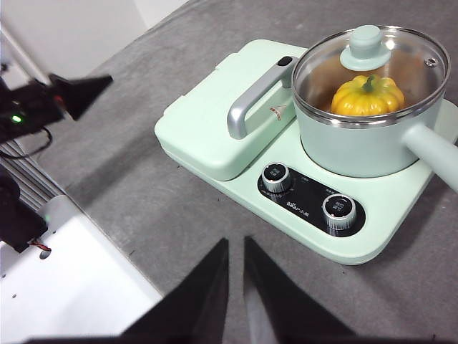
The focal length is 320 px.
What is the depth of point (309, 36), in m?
0.677
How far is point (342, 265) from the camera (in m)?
0.370
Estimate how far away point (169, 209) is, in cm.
49.2
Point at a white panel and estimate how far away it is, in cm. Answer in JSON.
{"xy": [79, 287], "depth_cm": 44.7}
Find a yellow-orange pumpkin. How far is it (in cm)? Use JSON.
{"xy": [366, 95], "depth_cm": 37.3}
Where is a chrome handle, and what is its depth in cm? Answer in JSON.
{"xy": [250, 100], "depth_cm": 40.4}
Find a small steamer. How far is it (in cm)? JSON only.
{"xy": [358, 147], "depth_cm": 33.2}
